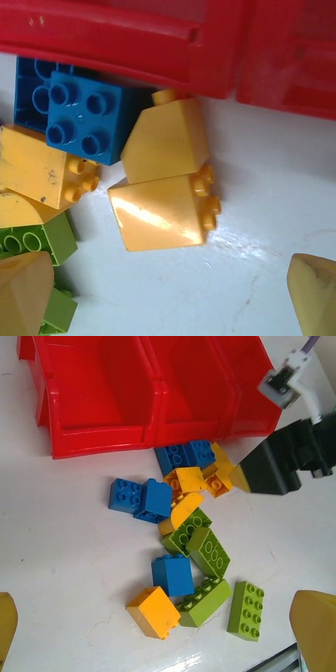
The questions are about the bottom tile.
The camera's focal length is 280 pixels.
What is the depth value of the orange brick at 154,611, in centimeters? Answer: About 26.5 centimeters.
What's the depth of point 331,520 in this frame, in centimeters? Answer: Around 53.0 centimeters.
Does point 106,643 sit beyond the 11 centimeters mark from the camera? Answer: yes
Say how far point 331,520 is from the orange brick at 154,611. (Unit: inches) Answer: approx 16.5 inches
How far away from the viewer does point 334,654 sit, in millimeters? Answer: Around 77 millimeters.
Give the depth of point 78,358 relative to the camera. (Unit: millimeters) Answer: Around 348 millimeters.
